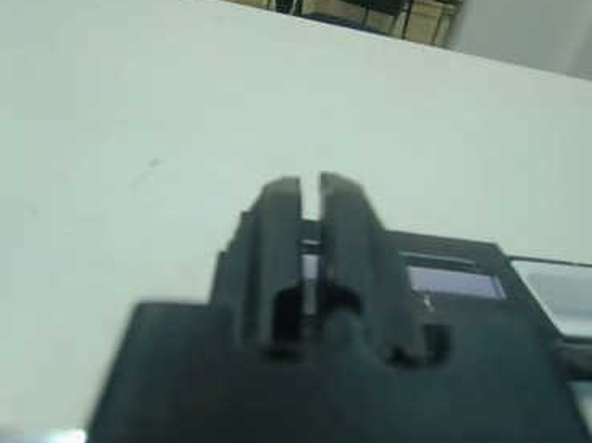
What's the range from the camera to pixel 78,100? I'd say 29.7 cm.
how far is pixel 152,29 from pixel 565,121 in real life 43.0 cm or so.
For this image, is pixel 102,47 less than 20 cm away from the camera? No
